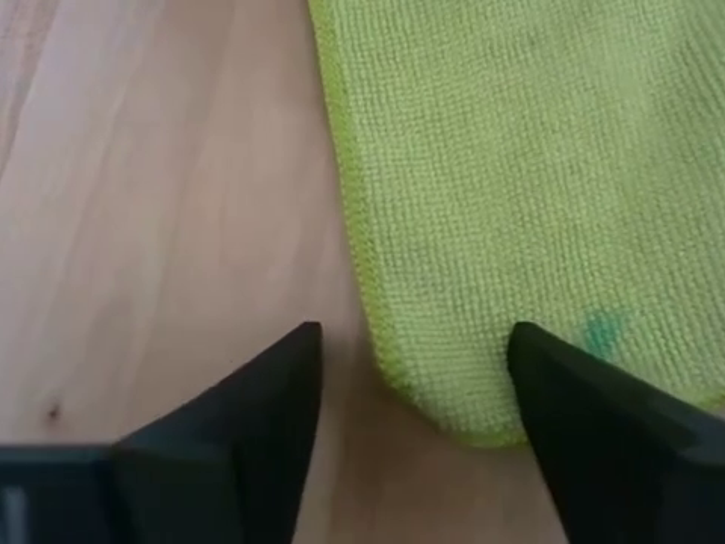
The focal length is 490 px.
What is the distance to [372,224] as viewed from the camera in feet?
0.317

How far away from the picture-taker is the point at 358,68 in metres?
0.101

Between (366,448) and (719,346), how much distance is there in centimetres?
7.0

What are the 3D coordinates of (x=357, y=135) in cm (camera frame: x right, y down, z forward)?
(-0.1, -2.7, 9.9)

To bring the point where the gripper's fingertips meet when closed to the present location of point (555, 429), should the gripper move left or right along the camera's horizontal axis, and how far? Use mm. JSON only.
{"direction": "right", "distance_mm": 20}

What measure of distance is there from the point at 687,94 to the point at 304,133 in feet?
0.258

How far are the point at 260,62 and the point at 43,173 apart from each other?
0.052 meters

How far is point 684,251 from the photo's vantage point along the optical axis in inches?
3.68

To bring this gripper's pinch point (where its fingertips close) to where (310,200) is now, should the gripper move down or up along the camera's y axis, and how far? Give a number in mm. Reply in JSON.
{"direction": "up", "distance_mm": 34}

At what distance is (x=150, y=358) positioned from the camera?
10.0 cm

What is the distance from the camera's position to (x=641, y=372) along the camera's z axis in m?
0.091

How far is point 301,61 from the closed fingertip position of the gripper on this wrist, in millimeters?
71

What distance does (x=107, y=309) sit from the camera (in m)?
0.101

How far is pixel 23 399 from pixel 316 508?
0.206 feet

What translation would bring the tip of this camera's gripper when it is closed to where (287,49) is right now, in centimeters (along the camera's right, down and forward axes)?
(-3.0, -6.8, 0.1)

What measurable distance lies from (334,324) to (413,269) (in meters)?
0.018

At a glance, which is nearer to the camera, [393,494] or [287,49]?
[393,494]

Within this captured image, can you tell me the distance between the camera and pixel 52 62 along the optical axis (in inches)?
4.28

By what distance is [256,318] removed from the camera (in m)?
0.101

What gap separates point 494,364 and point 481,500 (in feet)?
0.081

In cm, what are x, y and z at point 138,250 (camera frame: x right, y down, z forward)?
(-4.6, -0.5, 10.3)

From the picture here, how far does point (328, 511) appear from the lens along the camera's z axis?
0.088 metres

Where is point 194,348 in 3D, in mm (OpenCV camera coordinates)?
(-34, 15, 100)
